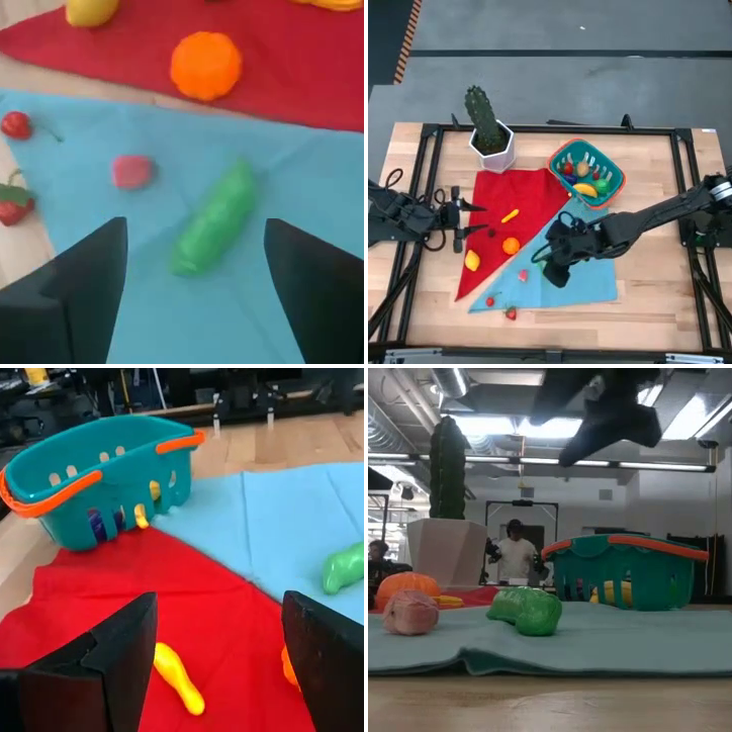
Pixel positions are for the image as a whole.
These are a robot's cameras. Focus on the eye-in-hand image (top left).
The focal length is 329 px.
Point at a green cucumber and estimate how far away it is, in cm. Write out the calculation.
Pixel: (218, 218)
Endpoints: (178, 275), (253, 172)
Span in the image = sqrt((253 - 178)**2 + (275 - 172)**2) = 127 px
Real span ~ 9.0 cm
Distance from the camera = focal length * real span / span in the image = 329 * 9.0 / 127 = 23.3 cm
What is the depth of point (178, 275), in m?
0.24
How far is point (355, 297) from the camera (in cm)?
6.4
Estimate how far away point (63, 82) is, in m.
0.30
